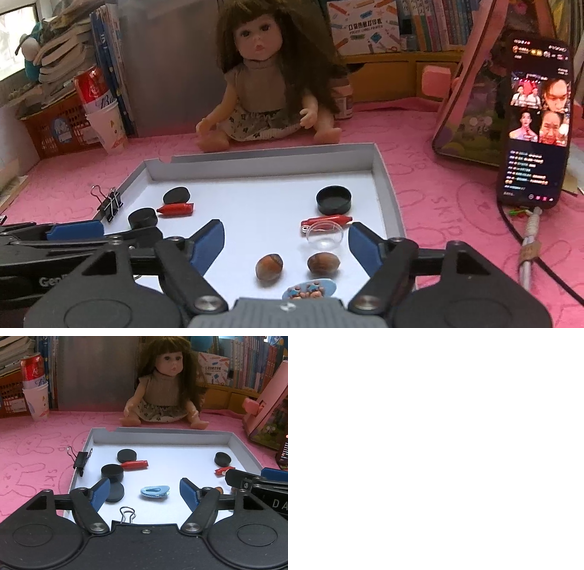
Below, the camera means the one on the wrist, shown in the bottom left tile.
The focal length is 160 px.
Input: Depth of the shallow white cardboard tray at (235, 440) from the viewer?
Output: 30.4cm
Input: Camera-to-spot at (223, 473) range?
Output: 25.7cm
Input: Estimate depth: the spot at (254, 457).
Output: 25.1cm
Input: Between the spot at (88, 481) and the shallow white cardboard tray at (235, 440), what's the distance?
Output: 29.8cm
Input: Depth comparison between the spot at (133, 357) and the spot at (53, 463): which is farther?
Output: the spot at (133, 357)
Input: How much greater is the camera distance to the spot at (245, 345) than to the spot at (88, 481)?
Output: 14.6cm
